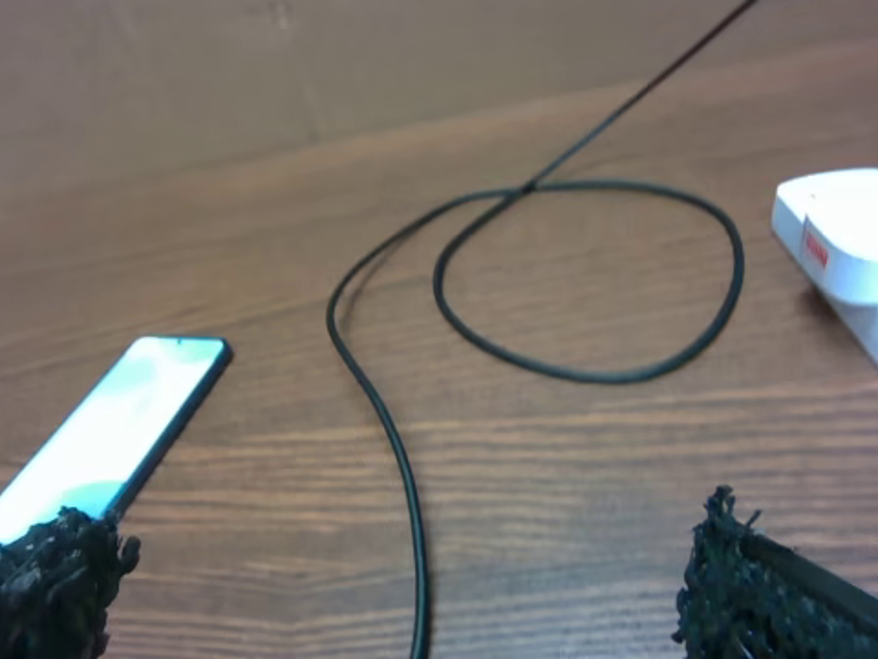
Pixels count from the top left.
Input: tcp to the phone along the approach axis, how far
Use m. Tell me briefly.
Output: Approximately 0.171m.
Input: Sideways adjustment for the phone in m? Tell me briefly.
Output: That's 0.163m to the left.
